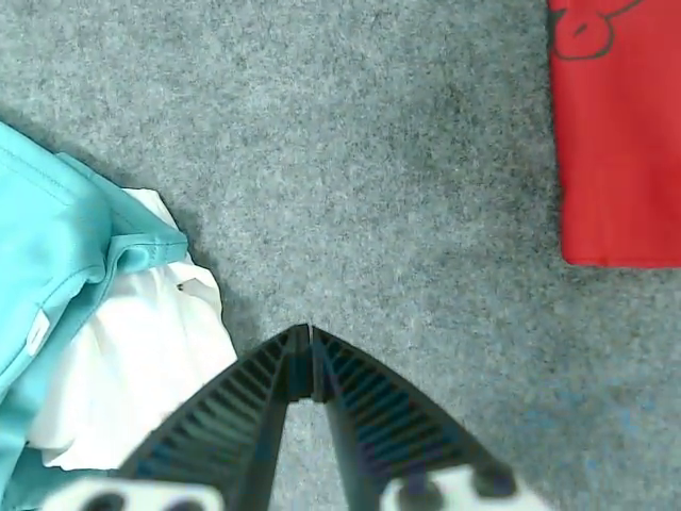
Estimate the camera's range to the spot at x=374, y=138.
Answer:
9.5 inches
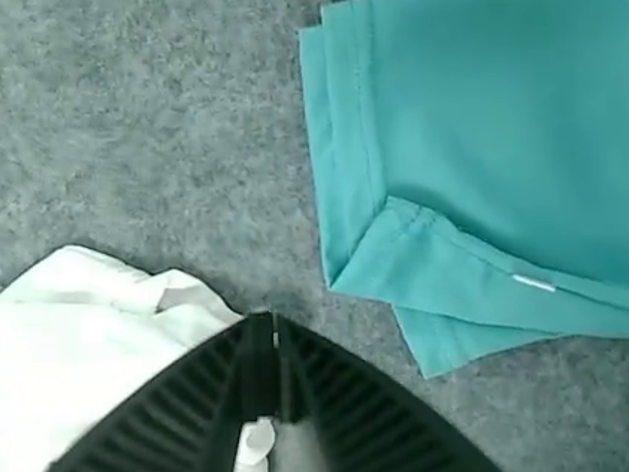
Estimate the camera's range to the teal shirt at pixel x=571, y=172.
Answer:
9.8 inches
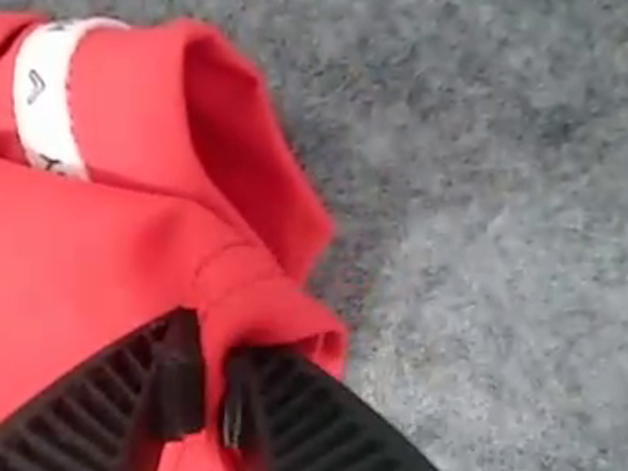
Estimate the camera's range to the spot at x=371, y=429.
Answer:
4.1 inches
